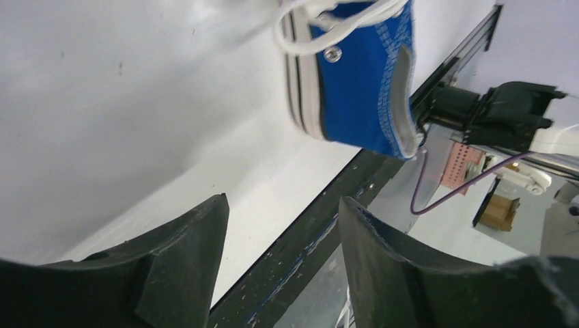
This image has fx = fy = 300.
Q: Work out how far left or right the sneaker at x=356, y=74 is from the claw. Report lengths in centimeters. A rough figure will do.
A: right 4 cm
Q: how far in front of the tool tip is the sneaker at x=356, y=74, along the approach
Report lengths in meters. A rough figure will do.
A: about 0.06 m
